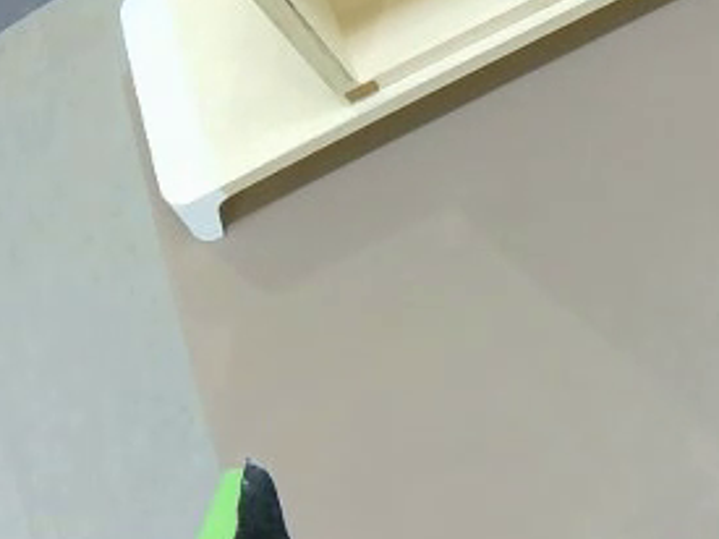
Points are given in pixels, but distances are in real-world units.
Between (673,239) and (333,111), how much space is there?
0.735ft

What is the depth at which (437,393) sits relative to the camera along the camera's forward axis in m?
0.57

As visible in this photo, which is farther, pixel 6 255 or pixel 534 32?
pixel 6 255

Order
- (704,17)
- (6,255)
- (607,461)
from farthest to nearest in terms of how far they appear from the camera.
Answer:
(6,255)
(704,17)
(607,461)

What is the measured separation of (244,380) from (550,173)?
240mm

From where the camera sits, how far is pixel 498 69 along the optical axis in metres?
0.62

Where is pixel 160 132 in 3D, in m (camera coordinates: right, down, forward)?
(-0.136, -0.091, 0.630)

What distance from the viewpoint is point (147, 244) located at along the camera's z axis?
1.68 meters

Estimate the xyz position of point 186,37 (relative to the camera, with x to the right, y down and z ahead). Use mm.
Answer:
(-123, -161, 647)

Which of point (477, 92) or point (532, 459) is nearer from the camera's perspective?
point (532, 459)

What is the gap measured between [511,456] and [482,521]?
42 mm

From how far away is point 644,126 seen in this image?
572 millimetres

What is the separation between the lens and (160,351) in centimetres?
160.7

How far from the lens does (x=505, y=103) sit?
0.61m

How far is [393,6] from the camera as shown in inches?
22.81

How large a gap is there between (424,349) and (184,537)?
1.05 m

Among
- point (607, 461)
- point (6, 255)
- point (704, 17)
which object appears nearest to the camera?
point (607, 461)

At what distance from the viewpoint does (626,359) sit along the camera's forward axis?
53.8cm

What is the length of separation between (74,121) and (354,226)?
4.452ft

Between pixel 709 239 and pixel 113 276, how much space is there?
4.330ft

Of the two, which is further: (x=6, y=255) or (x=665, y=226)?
(x=6, y=255)

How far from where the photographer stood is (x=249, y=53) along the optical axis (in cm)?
62.5

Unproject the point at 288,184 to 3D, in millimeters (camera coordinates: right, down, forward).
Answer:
(-49, -58, 650)
